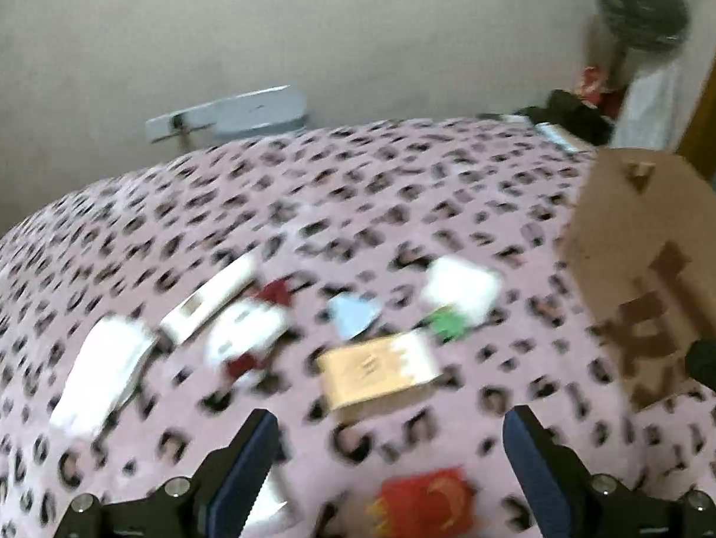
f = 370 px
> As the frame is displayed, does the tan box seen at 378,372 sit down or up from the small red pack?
up
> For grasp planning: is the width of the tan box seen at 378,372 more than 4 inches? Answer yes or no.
No
